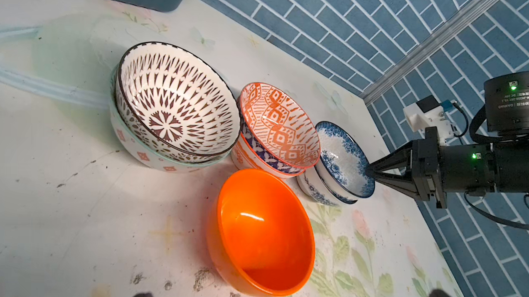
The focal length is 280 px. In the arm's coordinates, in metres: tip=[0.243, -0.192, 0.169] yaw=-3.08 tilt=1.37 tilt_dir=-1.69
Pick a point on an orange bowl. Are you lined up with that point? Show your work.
Orange bowl: at (265, 229)
Spot straight below the gripper: below the picture
Error right in the picture: about 0.093 m
Error up in the picture: about 0.122 m
Picture right, in the arm's axes = (cos(yaw), sin(yaw)) = (cos(-3.08), sin(-3.08)) = (-0.998, -0.062)
Picture up, in the arm's axes = (-sin(yaw), cos(yaw)) = (0.062, -0.998)
Move = error right * picture right + error up * picture up = 0.093 * (-0.998, -0.062) + 0.122 * (0.062, -0.998) = (-0.085, -0.128) m
New position = tip + move = (0.243, -0.192) + (-0.085, -0.128) = (0.158, -0.320) m
Distance to move = sqrt((-0.085)^2 + (-0.128)^2) = 0.154 m
Lined up (within 0.02 m)? 0.154 >= 0.02, so no
